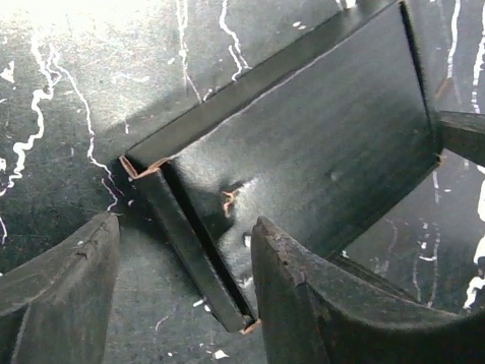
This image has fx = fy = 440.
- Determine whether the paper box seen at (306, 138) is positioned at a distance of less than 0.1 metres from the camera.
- no
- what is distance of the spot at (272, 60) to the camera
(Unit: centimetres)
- 17.7 centimetres
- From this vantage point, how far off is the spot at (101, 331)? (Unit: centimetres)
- 11.8 centimetres
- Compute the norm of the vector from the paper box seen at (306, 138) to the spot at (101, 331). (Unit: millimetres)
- 98 millimetres
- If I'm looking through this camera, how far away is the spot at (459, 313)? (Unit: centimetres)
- 33.6 centimetres
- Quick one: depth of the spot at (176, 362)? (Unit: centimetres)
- 19.9 centimetres
